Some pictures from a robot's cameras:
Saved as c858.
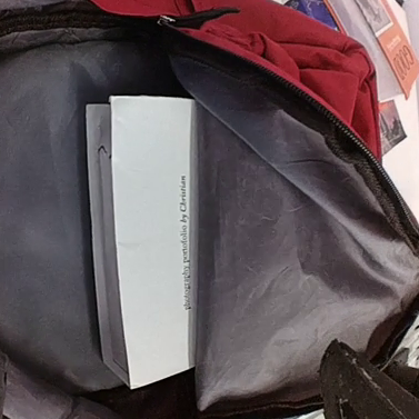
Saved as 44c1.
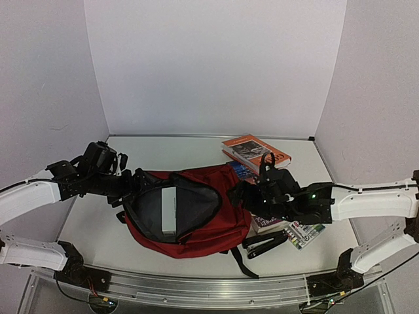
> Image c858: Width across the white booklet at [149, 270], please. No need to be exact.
60 mm.
